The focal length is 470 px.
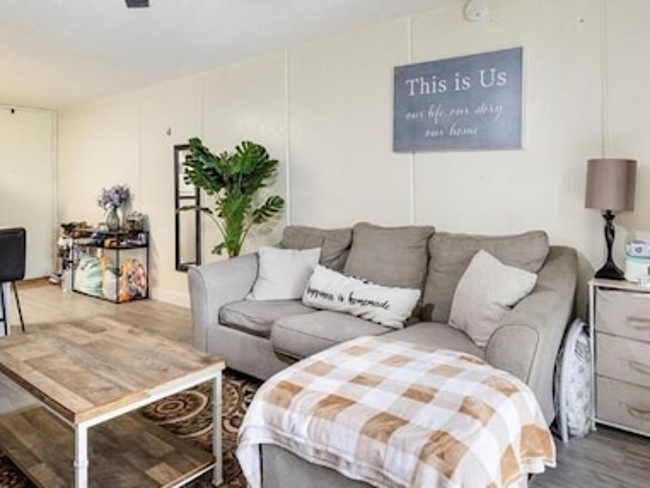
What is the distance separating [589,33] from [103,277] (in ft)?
17.4

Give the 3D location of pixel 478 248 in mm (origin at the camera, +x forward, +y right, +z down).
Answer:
(2722, 911, 18)

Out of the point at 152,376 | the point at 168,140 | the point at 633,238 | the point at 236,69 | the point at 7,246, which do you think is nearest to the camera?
the point at 152,376

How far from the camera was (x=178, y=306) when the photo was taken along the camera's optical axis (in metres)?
5.23

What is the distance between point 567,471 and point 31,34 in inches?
177

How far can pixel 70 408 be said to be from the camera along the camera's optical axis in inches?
66.5

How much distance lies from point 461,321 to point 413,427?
44.0 inches

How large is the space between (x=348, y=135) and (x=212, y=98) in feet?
5.97

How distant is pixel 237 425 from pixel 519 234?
1.87m

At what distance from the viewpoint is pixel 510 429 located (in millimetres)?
1481

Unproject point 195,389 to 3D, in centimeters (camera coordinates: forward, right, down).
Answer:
(305, -77, 86)

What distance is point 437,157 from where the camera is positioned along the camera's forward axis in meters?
3.15

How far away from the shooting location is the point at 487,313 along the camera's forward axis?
2289 mm

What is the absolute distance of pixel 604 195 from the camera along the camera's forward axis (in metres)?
2.23

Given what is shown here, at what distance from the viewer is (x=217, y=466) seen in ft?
6.91

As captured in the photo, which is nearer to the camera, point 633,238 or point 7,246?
point 633,238

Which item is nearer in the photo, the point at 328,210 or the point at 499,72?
the point at 499,72

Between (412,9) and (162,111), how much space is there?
3.28 metres

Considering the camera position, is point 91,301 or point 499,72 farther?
point 91,301

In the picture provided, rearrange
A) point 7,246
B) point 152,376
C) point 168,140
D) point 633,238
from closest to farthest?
point 152,376, point 633,238, point 7,246, point 168,140

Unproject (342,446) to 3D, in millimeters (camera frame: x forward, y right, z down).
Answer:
(1481, 59, 596)

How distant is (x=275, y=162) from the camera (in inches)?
161

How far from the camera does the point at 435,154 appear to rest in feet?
10.4
